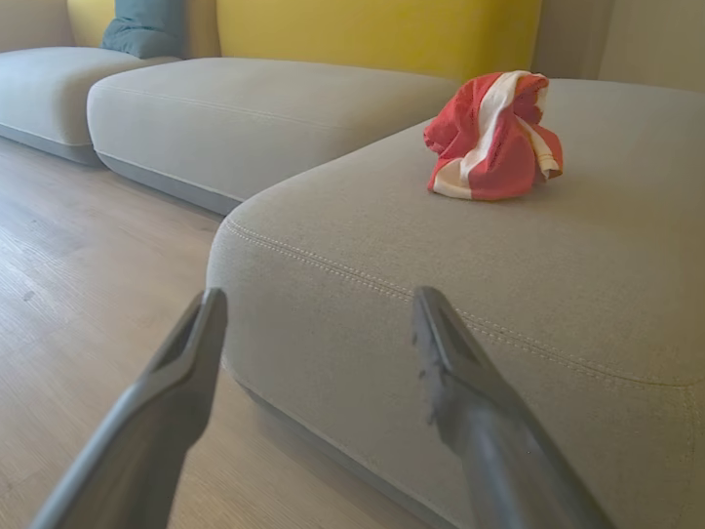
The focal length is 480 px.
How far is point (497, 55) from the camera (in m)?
1.234
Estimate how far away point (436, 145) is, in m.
0.575
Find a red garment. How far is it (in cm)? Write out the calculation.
Position in the image: (489, 140)
Endpoints: (425, 142), (551, 131)
Size in the image = √((551 - 425)² + (142 - 131)²) = 126 px
Real size ≈ 13.7 cm
Depth = focal length · real size / size in the image = 480 · 13.7 / 126 = 52.2 cm
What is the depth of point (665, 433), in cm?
33.0
